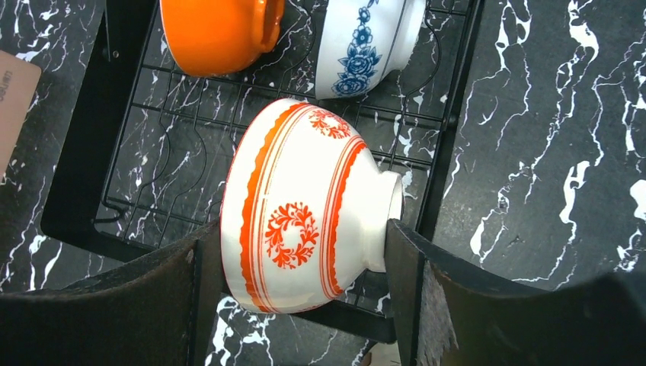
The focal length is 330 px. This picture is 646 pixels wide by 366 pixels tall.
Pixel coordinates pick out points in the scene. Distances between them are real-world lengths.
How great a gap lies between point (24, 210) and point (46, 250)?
0.164ft

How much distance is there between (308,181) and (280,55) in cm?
22.3

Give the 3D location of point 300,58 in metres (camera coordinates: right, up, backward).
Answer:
(-0.021, 0.119, -0.307)

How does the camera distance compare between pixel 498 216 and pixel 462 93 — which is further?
pixel 498 216

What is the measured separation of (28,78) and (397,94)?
1.241 ft

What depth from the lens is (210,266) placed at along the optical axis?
11.9 cm

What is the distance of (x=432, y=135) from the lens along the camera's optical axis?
0.282 m

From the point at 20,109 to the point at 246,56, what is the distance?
0.277m

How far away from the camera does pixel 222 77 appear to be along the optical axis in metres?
0.318

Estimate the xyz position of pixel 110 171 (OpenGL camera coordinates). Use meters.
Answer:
(-0.194, 0.013, -0.298)

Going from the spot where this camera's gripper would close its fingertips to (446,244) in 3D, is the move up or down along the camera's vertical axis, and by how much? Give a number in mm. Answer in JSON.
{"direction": "down", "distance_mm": 31}

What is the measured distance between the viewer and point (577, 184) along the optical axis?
262mm

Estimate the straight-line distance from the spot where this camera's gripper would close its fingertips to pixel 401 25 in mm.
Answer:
138

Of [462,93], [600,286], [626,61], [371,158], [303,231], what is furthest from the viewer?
[626,61]

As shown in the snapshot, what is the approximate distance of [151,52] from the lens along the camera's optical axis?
1.089ft

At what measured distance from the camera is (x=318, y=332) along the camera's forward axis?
11.21 inches

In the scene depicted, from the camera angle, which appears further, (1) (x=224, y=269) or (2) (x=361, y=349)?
(2) (x=361, y=349)

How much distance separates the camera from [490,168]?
0.896 feet

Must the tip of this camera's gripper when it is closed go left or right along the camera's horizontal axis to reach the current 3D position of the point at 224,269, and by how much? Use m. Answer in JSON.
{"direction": "left", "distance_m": 0.032}

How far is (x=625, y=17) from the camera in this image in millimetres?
266

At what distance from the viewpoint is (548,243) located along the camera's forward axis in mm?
262

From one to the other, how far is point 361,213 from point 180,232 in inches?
9.15

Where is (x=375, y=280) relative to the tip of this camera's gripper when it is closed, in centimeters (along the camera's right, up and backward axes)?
(5.2, -6.2, -13.2)

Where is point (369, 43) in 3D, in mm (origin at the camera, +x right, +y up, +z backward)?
(27, 84, -193)

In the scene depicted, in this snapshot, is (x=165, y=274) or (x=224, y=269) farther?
(x=224, y=269)

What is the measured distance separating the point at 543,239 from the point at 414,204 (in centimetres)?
10.4

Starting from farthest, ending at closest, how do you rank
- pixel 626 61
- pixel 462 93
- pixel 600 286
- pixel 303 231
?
pixel 626 61, pixel 462 93, pixel 303 231, pixel 600 286
